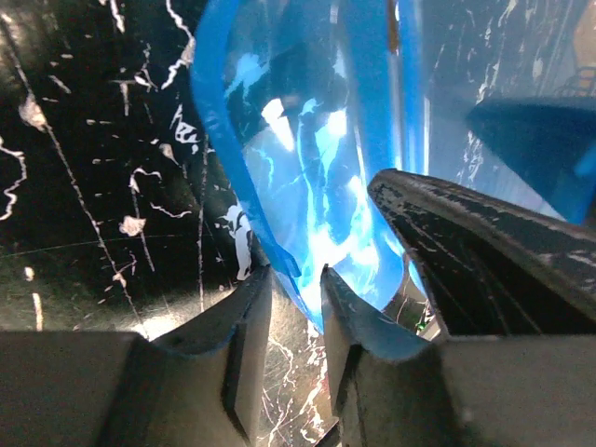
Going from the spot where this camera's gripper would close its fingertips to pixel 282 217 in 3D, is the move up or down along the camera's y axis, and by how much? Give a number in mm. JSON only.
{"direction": "up", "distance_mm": 23}

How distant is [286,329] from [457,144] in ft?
0.532

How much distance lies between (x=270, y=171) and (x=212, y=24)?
0.166ft

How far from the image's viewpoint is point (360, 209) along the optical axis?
0.184 meters

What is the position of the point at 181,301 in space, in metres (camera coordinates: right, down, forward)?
(-0.041, 0.026, 0.126)

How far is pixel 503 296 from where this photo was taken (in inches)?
3.06

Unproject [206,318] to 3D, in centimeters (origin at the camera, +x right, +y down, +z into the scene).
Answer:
(-2.3, 2.3, 9.0)

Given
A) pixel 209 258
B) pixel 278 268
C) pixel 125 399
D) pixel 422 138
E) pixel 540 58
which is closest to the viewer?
pixel 125 399

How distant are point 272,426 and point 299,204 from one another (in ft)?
0.491

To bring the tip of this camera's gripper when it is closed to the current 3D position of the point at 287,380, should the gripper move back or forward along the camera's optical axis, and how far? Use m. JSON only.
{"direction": "forward", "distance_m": 0.058}

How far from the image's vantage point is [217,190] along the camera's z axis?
118 mm

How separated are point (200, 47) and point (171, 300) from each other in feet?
0.262

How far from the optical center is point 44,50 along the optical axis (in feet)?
0.239

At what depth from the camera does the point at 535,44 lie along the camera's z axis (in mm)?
259

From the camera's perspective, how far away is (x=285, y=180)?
13.8 centimetres

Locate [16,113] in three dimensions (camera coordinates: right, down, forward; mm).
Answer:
(-58, -23, 74)

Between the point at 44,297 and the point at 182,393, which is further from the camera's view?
the point at 44,297

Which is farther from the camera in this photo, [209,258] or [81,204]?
[209,258]

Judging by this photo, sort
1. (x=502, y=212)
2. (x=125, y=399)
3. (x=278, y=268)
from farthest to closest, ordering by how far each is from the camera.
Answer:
(x=278, y=268) → (x=502, y=212) → (x=125, y=399)

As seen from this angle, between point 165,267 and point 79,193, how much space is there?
0.119ft

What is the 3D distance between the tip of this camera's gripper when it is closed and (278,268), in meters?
0.009

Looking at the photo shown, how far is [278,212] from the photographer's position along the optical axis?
143 mm

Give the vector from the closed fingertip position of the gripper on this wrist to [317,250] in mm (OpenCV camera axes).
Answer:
(10, -8, 23)

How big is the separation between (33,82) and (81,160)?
1.9 cm

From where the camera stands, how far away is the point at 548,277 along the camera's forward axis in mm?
63

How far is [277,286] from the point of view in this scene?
16.3 centimetres

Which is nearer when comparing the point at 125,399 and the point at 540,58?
the point at 125,399
